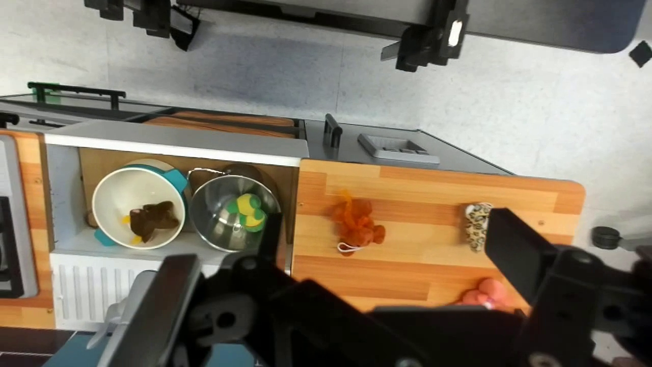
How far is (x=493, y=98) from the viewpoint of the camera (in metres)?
0.968

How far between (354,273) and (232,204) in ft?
0.725

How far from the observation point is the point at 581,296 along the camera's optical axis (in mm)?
90

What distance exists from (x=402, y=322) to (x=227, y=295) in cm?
5.2

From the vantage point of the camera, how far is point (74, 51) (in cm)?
94.0

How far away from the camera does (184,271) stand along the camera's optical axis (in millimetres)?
107

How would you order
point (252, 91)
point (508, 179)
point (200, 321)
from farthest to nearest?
point (252, 91), point (508, 179), point (200, 321)

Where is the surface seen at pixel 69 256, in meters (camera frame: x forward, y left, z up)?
(0.530, 0.365, -0.102)

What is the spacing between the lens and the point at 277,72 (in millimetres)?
964

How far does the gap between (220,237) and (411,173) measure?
0.974 ft

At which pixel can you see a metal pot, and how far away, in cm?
(216, 224), 57.8 cm

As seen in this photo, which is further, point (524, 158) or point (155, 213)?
point (524, 158)

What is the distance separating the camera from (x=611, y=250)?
1.048 metres

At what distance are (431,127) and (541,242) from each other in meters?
0.900

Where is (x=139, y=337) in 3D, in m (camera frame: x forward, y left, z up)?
(0.084, 0.042, -0.034)

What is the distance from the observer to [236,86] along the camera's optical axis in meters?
0.973

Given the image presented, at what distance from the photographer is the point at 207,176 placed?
55.4cm

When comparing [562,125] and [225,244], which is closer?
[225,244]
